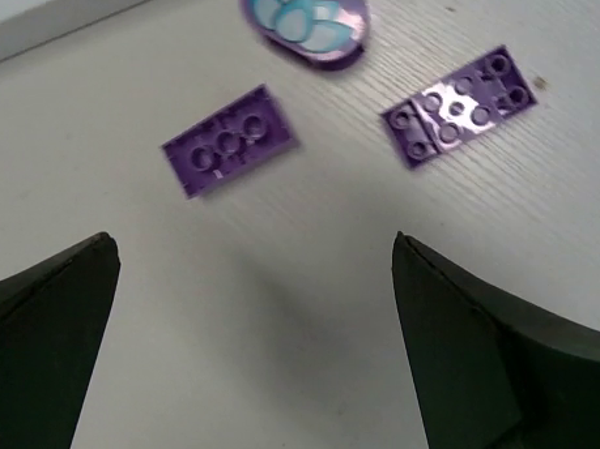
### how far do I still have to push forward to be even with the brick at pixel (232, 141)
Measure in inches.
about 4.1 in

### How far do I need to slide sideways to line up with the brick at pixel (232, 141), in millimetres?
left 17 mm

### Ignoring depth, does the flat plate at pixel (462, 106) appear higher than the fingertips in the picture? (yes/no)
yes

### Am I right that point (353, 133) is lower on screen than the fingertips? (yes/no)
no

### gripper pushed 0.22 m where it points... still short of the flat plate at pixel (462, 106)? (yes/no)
no

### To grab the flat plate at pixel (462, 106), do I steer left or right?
right

